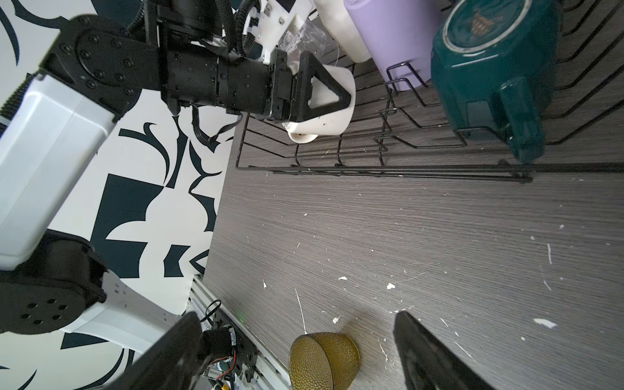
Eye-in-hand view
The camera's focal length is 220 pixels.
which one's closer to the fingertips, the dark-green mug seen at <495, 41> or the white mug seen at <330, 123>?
The dark-green mug.
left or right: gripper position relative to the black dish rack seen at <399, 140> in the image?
Left.
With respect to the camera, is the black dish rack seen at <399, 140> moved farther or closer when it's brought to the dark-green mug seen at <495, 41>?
Closer.
